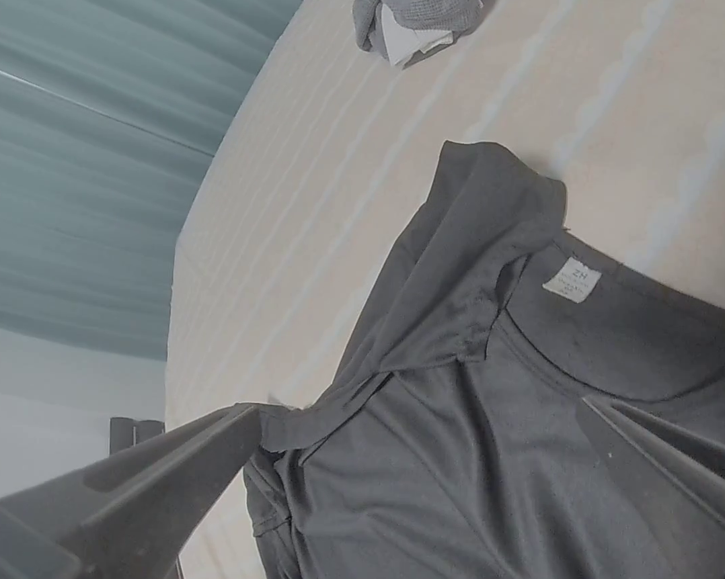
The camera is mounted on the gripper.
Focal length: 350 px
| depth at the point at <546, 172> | 7.4 inches |
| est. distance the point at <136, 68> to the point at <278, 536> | 61.8 inches |
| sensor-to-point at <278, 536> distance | 13.8 inches |
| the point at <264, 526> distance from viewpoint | 14.1 inches |
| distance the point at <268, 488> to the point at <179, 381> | 24.8 inches |
